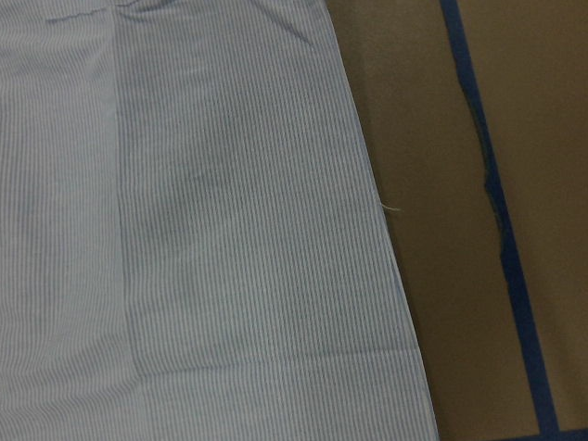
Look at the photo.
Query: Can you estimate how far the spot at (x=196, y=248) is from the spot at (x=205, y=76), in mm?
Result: 110 mm
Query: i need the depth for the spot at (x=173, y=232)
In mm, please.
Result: 261 mm
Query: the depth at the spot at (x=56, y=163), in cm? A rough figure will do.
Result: 28 cm
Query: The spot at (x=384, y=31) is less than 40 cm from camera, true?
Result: Yep
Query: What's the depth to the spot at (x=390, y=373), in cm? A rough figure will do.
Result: 24 cm
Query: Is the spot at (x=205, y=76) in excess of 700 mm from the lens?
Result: Nope
